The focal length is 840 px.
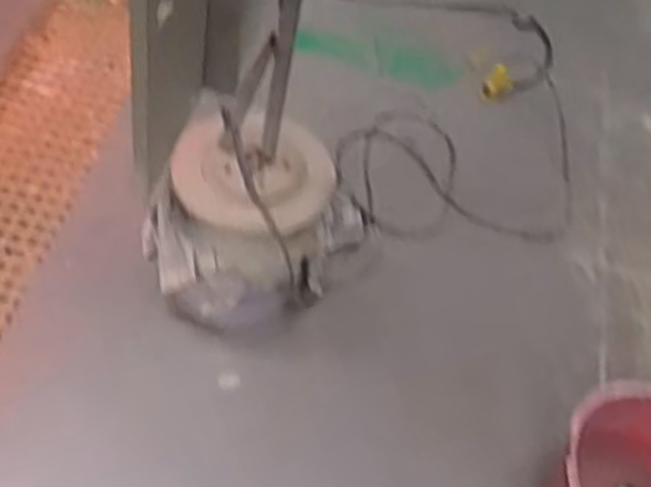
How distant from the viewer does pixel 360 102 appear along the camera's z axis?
190.5 centimetres

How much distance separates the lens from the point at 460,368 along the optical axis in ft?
5.317

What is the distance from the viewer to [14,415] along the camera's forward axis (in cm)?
146.2

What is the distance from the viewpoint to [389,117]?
6.286ft

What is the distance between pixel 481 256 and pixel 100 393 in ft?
2.698

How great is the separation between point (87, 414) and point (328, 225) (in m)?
0.540

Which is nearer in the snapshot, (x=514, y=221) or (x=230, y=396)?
(x=230, y=396)

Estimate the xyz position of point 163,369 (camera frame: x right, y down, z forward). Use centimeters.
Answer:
(-29.8, 23.1, 154.8)

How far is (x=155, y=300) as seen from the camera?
1.609 m

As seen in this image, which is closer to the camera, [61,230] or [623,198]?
[61,230]

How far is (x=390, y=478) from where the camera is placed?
5.053ft

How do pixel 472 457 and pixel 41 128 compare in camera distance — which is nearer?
pixel 472 457

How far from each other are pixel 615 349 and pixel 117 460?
0.948 m

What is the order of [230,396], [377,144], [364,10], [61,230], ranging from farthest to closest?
1. [364,10]
2. [377,144]
3. [61,230]
4. [230,396]

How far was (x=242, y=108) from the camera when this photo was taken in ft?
4.236

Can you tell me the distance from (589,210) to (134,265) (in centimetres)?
104.4

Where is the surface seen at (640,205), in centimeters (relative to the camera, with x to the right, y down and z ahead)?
(72.1, -8.8, 194.5)

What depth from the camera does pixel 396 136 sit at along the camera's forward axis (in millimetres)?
1908

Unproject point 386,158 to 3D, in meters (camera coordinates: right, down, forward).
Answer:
(0.138, -0.193, 1.895)

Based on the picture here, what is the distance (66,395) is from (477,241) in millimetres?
897

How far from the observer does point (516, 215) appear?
1844 mm

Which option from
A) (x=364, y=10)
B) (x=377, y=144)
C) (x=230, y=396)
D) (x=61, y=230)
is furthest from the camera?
(x=364, y=10)

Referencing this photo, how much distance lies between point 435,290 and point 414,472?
0.368m
